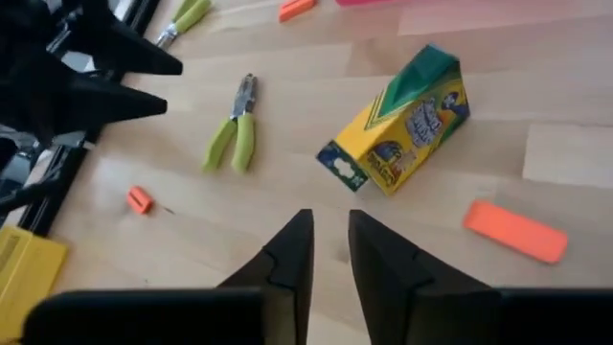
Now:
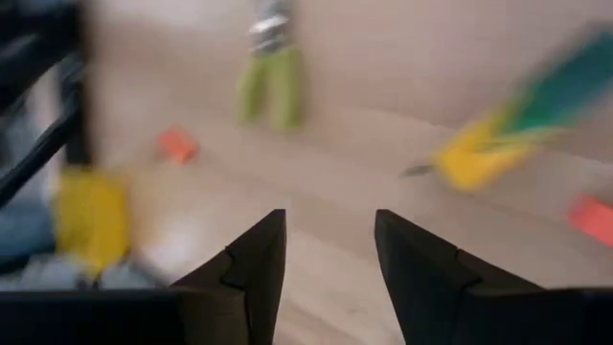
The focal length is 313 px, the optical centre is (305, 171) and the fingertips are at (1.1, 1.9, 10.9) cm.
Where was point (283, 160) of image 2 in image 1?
[232, 206]
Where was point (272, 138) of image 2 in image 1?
[225, 187]
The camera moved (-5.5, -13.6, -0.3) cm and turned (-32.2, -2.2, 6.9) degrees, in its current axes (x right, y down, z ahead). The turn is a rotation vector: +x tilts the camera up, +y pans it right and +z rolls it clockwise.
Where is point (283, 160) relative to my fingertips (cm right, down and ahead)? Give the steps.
Match in image 1: (232, 206)
Lens distortion: small
Corrected for the turn = (232, 206) rotated by (32.2, 2.2, -6.9) degrees = (232, 30)
Parallax in y = 30 − 160 = -130 px
Pixels from centre = 30 − 171 = -141 px
Depth = (focal length × move down − pixels from centre × move ahead) / parallax = (313 × (-13.6) − (-141) × (-0.3)) / (-130) = (-4256.8 − 42.3) / (-130) = -4299.1 / (-130) = 33.1 cm
Right of the camera = (x − centre x) × depth / focal length = (283 − 305) × 33.1 / 313 = -2.3 cm
Down from the camera = (y − centre y) × depth / focal length = (160 − 171) × 33.1 / 313 = -1.2 cm
Offset = (right, down, depth) − fingertips = (-2.3, -1.2, 33.1) − (1.1, 1.9, 10.9) = (-3.4, -3.1, 22.2) cm
Would closing now pinch that exact spot? no
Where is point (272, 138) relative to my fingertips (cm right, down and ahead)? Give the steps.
Match in image 1: (225, 187)
Lens distortion: small
Corrected for the turn = (225, 187) rotated by (32.2, 2.2, -6.9) degrees = (219, 8)
Parallax in y = 8 − 138 = -130 px
Pixels from centre = 8 − 171 = -163 px
Depth = (focal length × move down − pixels from centre × move ahead) / parallax = (313 × (-13.6) − (-163) × (-0.3)) / (-130) = (-4256.8 − 48.9) / (-130) = -4305.7 / (-130) = 33.1 cm
Right of the camera = (x − centre x) × depth / focal length = (272 − 305) × 33.1 / 313 = -3.5 cm
Down from the camera = (y − centre y) × depth / focal length = (138 − 171) × 33.1 / 313 = -3.5 cm
Offset = (right, down, depth) − fingertips = (-3.5, -3.5, 33.1) − (1.1, 1.9, 10.9) = (-4.6, -5.4, 22.2) cm
Would closing now pinch that exact spot? no
